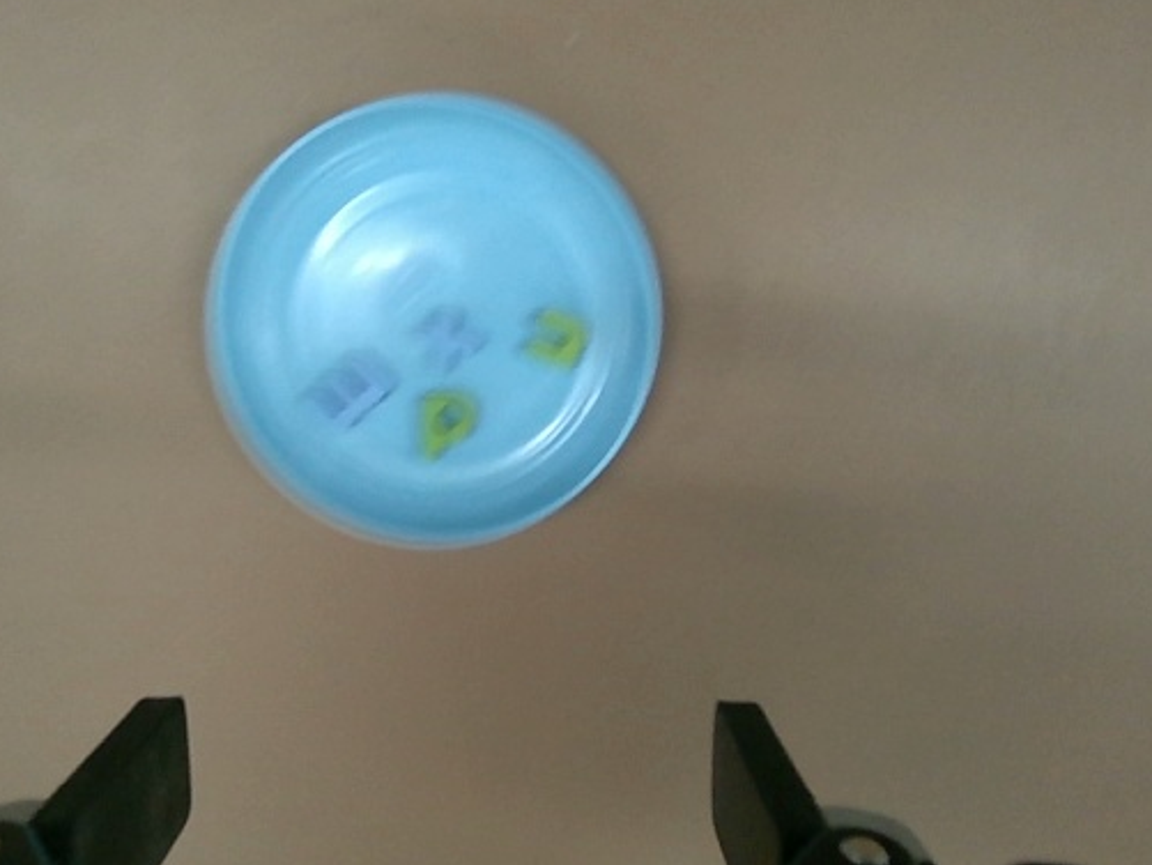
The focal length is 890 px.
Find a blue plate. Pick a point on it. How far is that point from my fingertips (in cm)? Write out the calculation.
Where the fingertips would meet: pixel (450, 751), depth: about 16.4 cm
Blue plate: pixel (435, 300), depth: about 41.5 cm
Forward = object depth - fingertip depth = 41.5 - 16.4 = 25.1 cm
Right of the fingertips: about -2.2 cm
Down from the fingertips: about -11.5 cm
Distance = sqrt(forward^2 + right^2 + down^2) = sqrt(25.1^2 + (-2.2)^2 + (-11.5)^2) = 27.7 cm
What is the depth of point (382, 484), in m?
0.424
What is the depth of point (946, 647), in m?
0.458
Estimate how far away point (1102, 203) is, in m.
0.419
